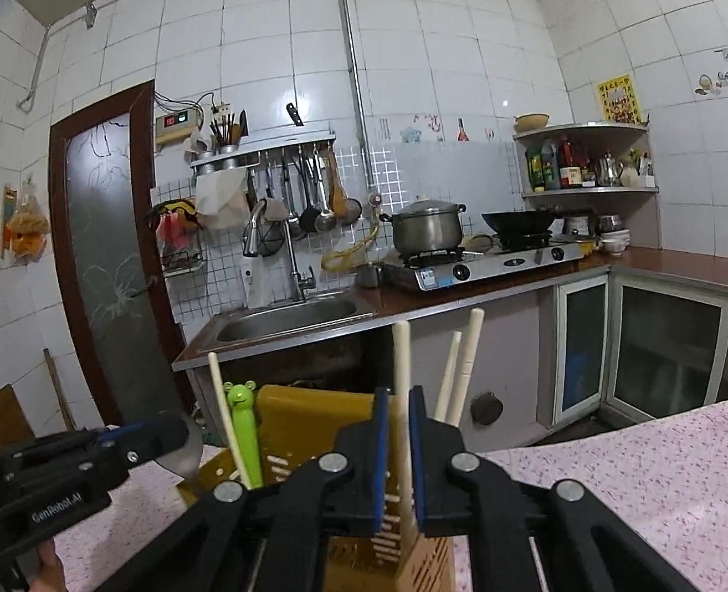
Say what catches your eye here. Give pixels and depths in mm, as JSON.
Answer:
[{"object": "frog utensil", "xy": [241, 420], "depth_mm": 214}, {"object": "caddy", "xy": [305, 431], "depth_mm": 195}, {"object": "single pale chopstick", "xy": [402, 387], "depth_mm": 125}]

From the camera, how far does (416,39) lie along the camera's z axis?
4.381 feet

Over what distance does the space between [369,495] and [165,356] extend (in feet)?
5.18

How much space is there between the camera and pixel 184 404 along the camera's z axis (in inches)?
54.71

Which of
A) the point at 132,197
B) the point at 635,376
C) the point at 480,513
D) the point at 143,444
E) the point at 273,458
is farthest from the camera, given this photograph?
the point at 132,197

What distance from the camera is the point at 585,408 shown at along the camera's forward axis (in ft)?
3.86

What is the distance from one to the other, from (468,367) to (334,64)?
158.1cm

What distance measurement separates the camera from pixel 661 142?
1.05 metres

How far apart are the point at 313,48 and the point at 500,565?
1.71m

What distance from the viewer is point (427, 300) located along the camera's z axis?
97.5 centimetres

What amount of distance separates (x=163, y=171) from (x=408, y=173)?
1079 mm

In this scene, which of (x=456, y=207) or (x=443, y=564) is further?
(x=456, y=207)

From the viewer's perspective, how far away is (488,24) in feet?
4.57

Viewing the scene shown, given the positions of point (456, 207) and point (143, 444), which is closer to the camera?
point (143, 444)

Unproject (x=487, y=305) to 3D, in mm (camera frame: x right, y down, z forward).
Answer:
(390, 29, 1035)

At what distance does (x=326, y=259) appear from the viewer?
4.449 feet

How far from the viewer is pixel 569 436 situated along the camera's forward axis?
3.901 feet

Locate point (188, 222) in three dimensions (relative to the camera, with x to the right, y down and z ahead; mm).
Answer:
(-670, -280, 1158)
